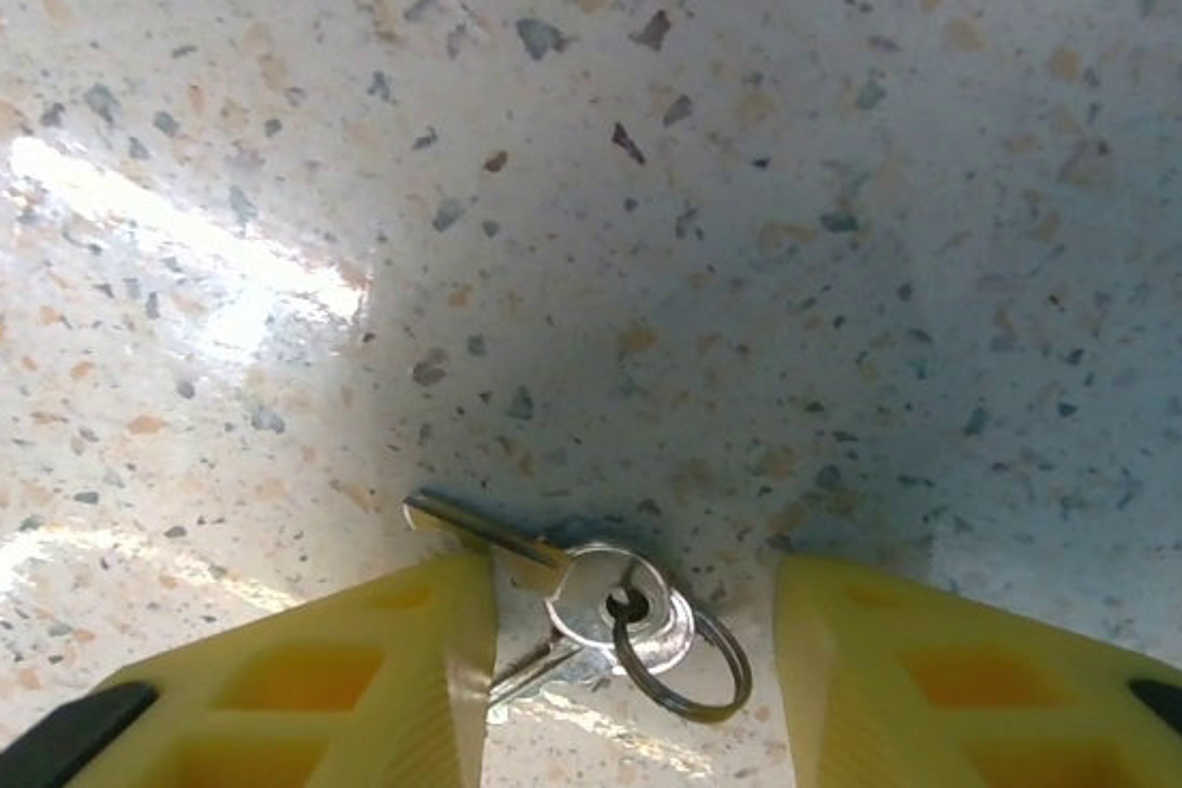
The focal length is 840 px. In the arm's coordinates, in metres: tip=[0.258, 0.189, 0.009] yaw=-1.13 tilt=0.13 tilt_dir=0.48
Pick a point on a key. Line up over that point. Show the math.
Key: at (579, 583)
Where the gripper would land: (634, 594)
Error right in the picture: about -0.006 m
Error up in the picture: about 0.003 m
Picture right, in the arm's axes = (cos(yaw), sin(yaw)) = (cos(-1.13), sin(-1.13)) = (0.427, -0.904)
Picture up, in the arm's axes = (-sin(yaw), cos(yaw)) = (0.904, 0.427)
Move = error right * picture right + error up * picture up = -0.006 * (0.427, -0.904) + 0.003 * (0.904, 0.427) = (0.000, 0.007) m
Goal = tip + move = (0.258, 0.189) + (0.000, 0.007) = (0.258, 0.196) m
Distance to move = sqrt(0.000^2 + 0.007^2) = 0.007 m
Lined up before moving (within 0.02 m)? 0.007 < 0.02, so yes
